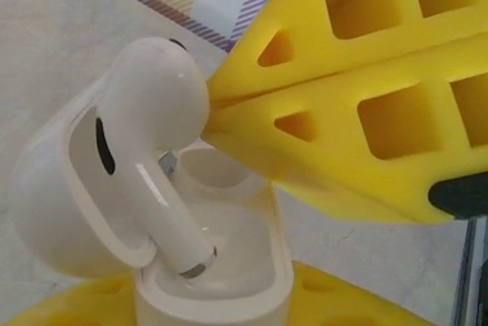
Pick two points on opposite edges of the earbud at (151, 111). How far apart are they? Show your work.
Actual size ≈ 2.6 cm
Edge pixels: (148, 39), (158, 246)
Apparent size = √((158 - 148)² + (246 - 39)²) = 207 px
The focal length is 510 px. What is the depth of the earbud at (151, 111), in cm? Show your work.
Distance = focal length × actual size / apparent size = 510 × 2.6 / 207 = 6.4 cm
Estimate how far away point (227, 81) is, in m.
0.077
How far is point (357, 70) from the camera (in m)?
0.073
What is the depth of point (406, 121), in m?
0.076
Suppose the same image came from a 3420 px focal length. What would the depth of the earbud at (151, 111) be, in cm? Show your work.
Distance = focal length × actual size / apparent size = 3420 × 2.6 / 207 = 43.0 cm
